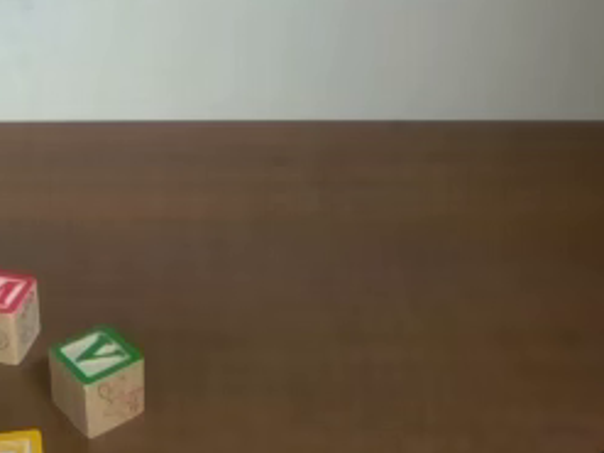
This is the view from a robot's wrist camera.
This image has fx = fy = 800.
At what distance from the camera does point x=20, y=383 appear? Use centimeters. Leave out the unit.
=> 35.0
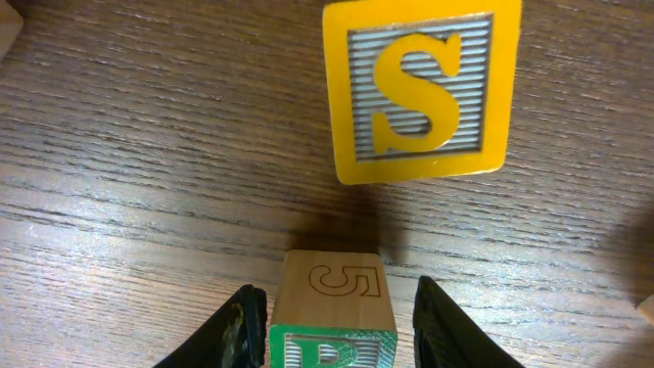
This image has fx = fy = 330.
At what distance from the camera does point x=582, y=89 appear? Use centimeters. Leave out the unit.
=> 8.2
